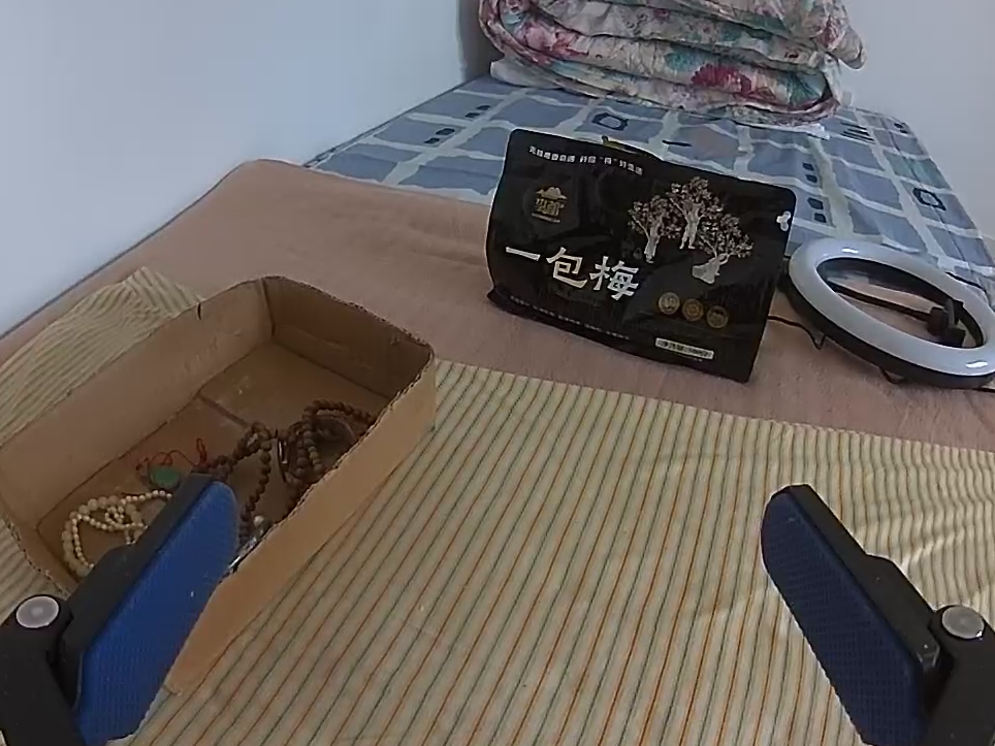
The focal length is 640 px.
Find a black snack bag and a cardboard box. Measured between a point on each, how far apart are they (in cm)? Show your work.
Black snack bag: at (622, 247), depth ≈ 48.8 cm
Cardboard box: at (273, 345), depth ≈ 47.3 cm
Offset in the image plane ≈ 28.2 cm
Depth offset = 48.8 - 47.3 = 1.5 cm
Distance = √(offset in the image plane² + depth offset²) = √(28.2² + 1.5²) = 28.2 cm
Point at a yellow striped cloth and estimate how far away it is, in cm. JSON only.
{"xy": [542, 689], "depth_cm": 26.5}
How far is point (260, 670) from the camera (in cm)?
26.4
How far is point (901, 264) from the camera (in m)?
0.62
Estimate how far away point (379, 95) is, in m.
1.02
